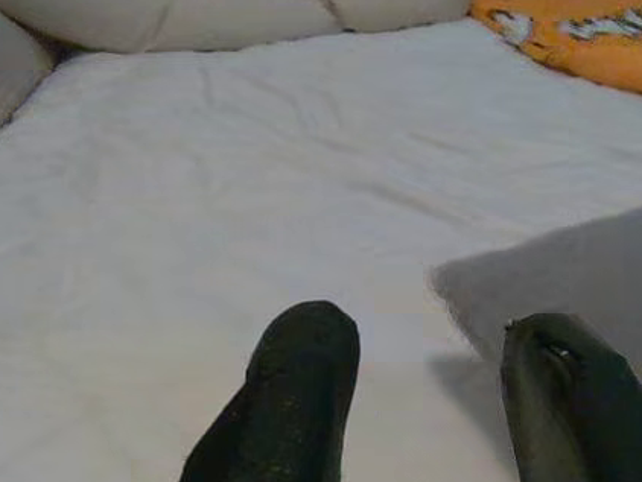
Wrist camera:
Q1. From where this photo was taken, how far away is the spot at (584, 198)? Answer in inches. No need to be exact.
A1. It's 22 in away.

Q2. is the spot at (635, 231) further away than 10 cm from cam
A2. yes

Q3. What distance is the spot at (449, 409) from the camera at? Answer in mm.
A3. About 349 mm from the camera.

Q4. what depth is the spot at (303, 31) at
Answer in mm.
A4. 1004 mm or so.

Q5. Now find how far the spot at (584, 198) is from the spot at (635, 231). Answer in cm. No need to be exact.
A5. approx 30 cm

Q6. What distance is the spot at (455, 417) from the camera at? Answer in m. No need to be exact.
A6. Estimated at 0.34 m.

